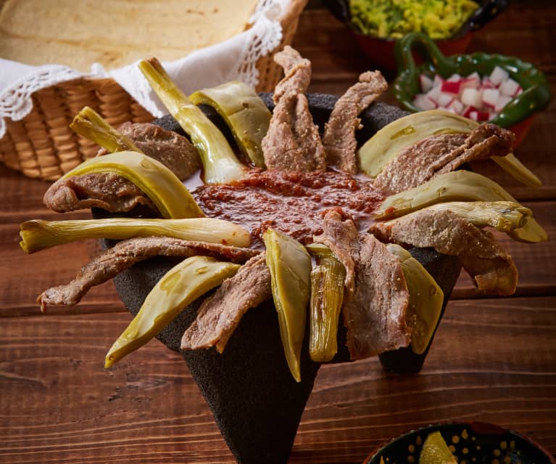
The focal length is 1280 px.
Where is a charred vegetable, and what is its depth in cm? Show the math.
Pixel: (130, 229)
Edges: (19, 233), (246, 231)
Apparent size = sqrt((246 - 19)^2 + (233 - 231)^2) = 227 px
Physical size ≈ 13.2 cm
Depth = focal length * physical size / apparent size = 1280 * 13.2 / 227 = 74.4 cm
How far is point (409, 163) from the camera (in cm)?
80.6
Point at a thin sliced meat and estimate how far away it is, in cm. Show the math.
Pixel: (130, 258)
Edges: (39, 295), (259, 252)
Apparent size = sqrt((259 - 39)^2 + (295 - 252)^2) = 224 px
Physical size ≈ 12.8 cm
Depth = focal length * physical size / apparent size = 1280 * 12.8 / 224 = 73.1 cm
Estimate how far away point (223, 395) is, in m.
0.775
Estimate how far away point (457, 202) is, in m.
0.756
